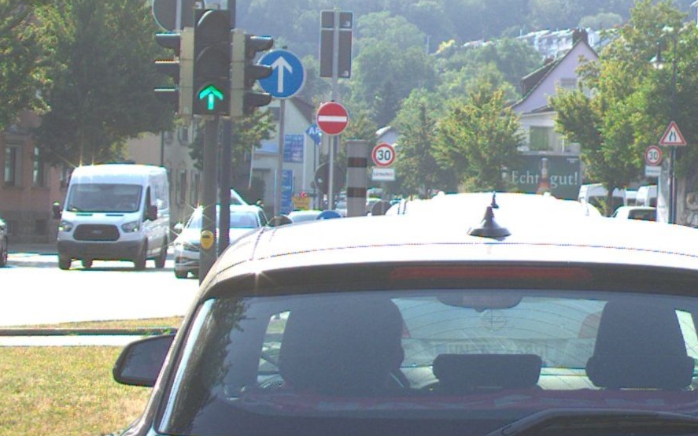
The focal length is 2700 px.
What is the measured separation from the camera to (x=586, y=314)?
5.05 meters

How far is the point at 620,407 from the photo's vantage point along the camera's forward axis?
17.5 feet

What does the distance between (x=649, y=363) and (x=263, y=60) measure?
22.8 metres

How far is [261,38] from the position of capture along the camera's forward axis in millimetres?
28916

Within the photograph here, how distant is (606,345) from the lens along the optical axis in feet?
16.9

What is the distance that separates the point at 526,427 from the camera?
17.0 feet

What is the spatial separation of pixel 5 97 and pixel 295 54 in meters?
45.4

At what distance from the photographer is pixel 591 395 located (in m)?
5.01

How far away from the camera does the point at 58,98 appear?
79.6m

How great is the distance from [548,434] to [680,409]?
401mm

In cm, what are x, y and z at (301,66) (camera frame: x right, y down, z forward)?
(-57, -183, 3294)

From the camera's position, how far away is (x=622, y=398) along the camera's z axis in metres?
5.36

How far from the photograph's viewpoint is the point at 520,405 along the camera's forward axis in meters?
5.37

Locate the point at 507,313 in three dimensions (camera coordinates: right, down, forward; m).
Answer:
(0.30, 0.18, 5.10)

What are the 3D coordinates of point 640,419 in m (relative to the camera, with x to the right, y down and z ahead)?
(0.58, 0.40, 5.37)
